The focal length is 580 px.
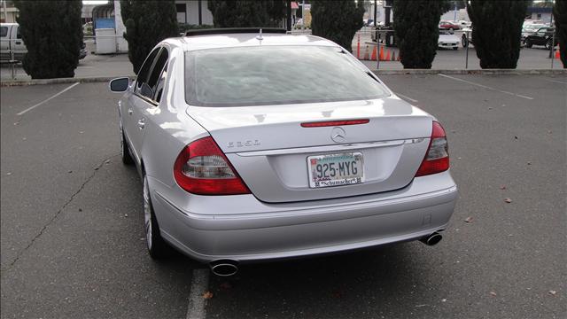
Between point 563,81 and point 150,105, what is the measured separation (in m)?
14.1

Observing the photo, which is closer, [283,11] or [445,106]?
[445,106]

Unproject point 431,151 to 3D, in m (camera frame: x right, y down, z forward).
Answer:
(0.89, -0.05, 3.52)

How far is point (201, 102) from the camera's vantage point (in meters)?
3.67

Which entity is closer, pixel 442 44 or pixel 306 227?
pixel 306 227

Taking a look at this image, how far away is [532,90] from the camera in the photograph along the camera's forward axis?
13.5m

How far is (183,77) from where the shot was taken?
13.0 feet

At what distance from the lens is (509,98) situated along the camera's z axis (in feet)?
40.3

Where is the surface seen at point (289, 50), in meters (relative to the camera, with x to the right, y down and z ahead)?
(0.04, -0.82, 4.34)

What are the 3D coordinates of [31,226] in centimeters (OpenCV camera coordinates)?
(-218, 58, 503)

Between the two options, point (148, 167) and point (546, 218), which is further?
point (546, 218)

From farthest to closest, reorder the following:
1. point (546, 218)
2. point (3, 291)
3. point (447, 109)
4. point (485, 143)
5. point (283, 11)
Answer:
point (283, 11), point (447, 109), point (485, 143), point (546, 218), point (3, 291)

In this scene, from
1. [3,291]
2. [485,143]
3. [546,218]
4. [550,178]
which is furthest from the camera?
[485,143]

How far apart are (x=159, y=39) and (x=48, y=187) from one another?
38.1ft

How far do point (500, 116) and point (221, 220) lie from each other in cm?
820

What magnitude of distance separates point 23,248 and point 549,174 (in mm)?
5275

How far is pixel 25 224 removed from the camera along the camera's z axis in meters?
5.08

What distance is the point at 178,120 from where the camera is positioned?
352 centimetres

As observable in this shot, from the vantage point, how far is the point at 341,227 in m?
3.20

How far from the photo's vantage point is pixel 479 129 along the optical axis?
8945 millimetres

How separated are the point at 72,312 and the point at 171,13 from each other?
1493cm

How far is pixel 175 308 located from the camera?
3494mm

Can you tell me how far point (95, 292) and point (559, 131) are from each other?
740cm
